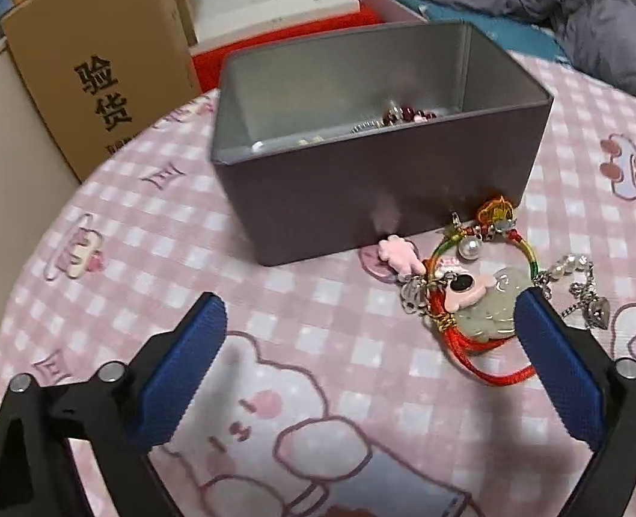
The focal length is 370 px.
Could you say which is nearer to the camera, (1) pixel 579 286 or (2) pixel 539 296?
(2) pixel 539 296

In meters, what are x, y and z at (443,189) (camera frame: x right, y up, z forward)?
(0.055, 0.029, 0.153)

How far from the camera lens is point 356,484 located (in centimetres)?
12.0

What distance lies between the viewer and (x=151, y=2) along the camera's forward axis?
65.4cm

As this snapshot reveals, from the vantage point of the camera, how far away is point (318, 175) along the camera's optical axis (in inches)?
5.33

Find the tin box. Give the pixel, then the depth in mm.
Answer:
(379, 186), 144 mm

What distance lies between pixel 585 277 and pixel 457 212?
7.3 cm

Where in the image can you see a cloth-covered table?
[187,300]

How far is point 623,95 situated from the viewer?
21.3 cm

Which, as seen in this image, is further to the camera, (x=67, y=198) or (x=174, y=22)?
(x=67, y=198)

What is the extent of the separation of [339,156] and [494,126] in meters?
0.063

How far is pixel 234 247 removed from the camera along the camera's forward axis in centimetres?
18.9

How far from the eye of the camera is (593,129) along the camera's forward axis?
0.195m

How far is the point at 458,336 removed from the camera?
13.6cm

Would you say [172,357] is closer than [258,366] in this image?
Yes

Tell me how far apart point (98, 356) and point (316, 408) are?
0.113m

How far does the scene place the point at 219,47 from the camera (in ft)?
3.694

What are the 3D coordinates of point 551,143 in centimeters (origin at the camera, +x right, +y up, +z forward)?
(14.8, 6.9, 19.4)

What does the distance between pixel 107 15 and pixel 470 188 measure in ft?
2.986
